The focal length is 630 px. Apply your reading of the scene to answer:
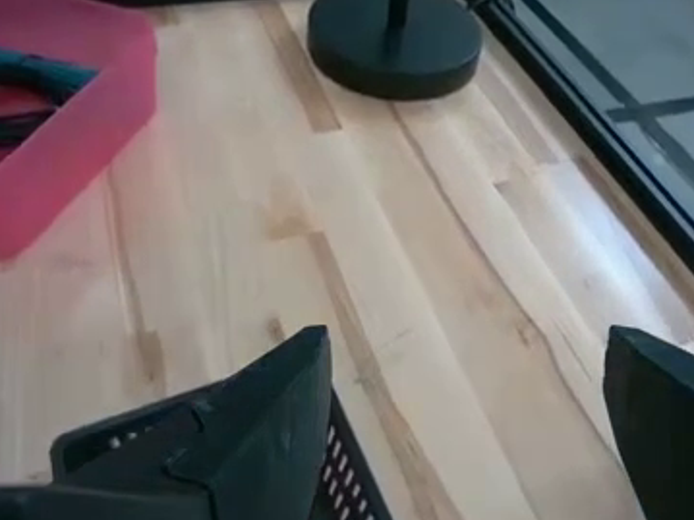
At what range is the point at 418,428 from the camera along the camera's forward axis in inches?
13.20

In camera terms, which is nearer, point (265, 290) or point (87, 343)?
point (87, 343)

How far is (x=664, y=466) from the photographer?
0.082m

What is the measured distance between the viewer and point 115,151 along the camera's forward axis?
45.4 cm

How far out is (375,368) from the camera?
358 millimetres

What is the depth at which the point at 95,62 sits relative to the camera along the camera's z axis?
47.6cm

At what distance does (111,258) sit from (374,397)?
0.183 meters

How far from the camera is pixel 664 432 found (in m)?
0.082

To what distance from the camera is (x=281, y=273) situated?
399 mm

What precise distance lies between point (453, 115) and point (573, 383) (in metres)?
0.249

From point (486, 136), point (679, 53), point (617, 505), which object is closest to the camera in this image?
point (617, 505)

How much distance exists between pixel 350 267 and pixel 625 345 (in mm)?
310

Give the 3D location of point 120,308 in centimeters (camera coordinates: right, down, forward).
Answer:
(-12.8, 2.7, 37.7)

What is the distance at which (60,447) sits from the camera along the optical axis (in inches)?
10.44

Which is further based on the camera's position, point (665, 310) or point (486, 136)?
point (486, 136)

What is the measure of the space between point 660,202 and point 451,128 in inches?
6.66

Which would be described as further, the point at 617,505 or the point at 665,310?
the point at 665,310

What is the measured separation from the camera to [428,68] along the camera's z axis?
50.6cm

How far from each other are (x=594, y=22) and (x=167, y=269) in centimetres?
251.9

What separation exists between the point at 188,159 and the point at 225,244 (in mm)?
85

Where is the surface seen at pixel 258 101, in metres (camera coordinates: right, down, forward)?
(-0.068, -0.125, 0.507)

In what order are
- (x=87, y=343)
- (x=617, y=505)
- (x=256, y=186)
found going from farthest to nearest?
(x=256, y=186) > (x=87, y=343) > (x=617, y=505)

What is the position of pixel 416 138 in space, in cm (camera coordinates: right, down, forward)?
(5.5, -9.5, 48.8)
